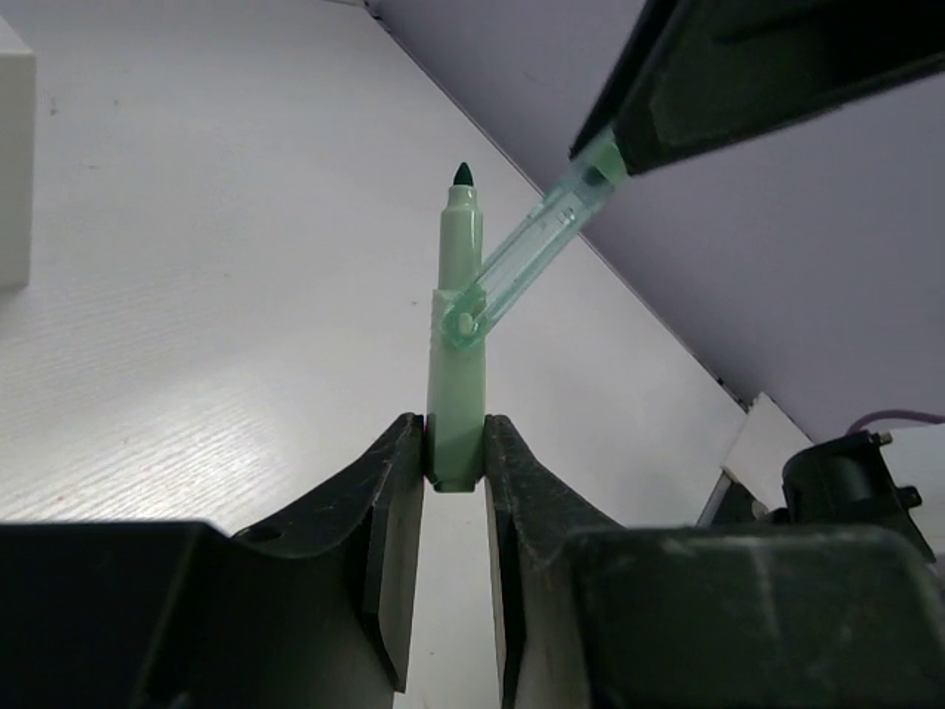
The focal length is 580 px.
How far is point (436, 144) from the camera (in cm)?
63.1
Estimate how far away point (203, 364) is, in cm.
32.4
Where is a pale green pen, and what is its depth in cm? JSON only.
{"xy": [595, 173], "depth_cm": 14.3}
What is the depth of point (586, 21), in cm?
65.6
